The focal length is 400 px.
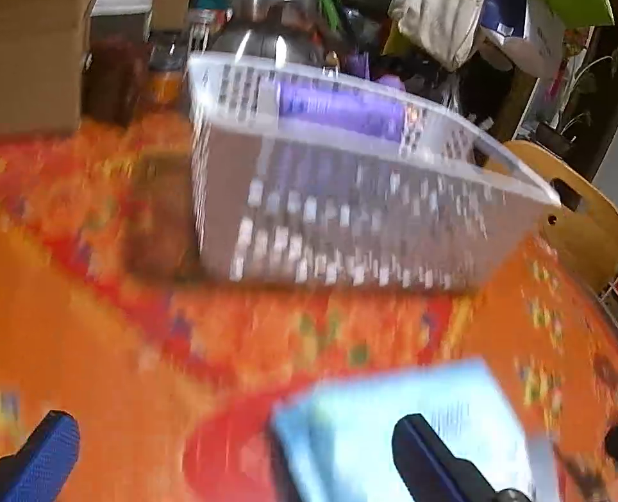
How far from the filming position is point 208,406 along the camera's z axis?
0.645 ft

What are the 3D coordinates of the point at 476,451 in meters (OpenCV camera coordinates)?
(0.098, 0.105, 0.185)

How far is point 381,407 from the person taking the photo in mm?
191

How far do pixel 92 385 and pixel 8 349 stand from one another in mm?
62

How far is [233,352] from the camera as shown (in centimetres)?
23.1

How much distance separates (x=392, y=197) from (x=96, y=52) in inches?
16.28

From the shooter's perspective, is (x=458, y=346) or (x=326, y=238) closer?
(x=326, y=238)

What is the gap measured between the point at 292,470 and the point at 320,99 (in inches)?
10.61

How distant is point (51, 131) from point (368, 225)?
39.5 centimetres

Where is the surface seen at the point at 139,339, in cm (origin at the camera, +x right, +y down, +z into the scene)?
(-10.1, 5.2, 21.7)

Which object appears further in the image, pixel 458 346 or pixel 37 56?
pixel 37 56

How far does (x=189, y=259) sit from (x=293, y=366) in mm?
115

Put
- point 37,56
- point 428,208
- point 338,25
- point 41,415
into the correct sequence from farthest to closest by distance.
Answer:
1. point 338,25
2. point 37,56
3. point 428,208
4. point 41,415

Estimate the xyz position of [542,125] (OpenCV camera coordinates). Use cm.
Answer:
(141.5, -77.2, 198.1)

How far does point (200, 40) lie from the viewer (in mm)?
573

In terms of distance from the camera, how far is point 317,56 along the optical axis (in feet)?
1.612

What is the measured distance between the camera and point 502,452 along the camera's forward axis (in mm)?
188

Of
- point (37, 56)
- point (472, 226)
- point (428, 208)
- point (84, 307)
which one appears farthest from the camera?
point (37, 56)

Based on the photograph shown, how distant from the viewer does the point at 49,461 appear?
7.2 cm

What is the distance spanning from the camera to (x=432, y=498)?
0.080 meters

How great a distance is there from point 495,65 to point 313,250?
1.051 m

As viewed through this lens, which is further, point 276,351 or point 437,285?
point 437,285

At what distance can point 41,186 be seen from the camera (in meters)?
0.312
